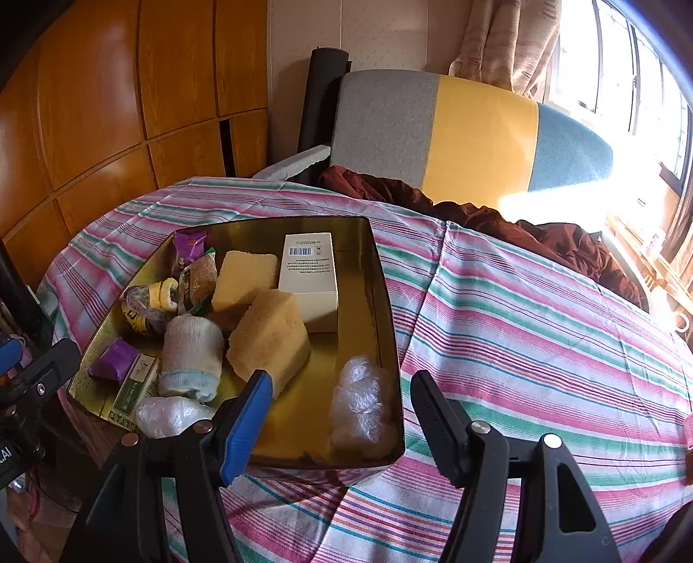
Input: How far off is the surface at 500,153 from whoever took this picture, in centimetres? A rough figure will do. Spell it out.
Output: sixty-nine centimetres
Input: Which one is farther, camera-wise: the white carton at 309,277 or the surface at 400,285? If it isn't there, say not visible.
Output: the surface at 400,285
